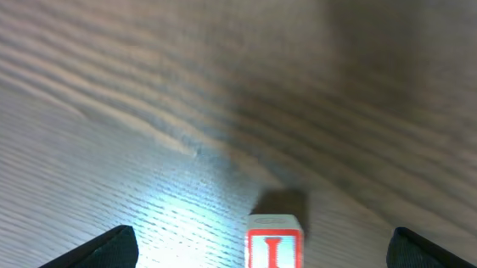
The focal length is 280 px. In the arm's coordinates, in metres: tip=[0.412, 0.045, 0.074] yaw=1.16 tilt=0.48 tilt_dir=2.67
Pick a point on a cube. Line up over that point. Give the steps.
Cube: at (273, 238)
Spot straight below the gripper: (253, 200)
Gap right in the picture ≈ 0.011 m
Gap up in the picture ≈ -0.016 m
Picture right, in the arm's axes = (cos(yaw), sin(yaw)) = (cos(1.16), sin(1.16)) = (0.399, 0.917)
Picture up, in the arm's axes = (-sin(yaw), cos(yaw)) = (-0.917, 0.399)
Move = gap right × picture right + gap up × picture up = 0.011 × (0.399, 0.917) + (-0.016) × (-0.917, 0.399) = (0.019, 0.004) m
New position = tip + move = (0.412, 0.045) + (0.019, 0.004) = (0.431, 0.049) m
Distance to move = √(0.019² + 0.004²) = 0.019 m
Already lined up (within 0.02 m)? 0.019 < 0.02, so yes
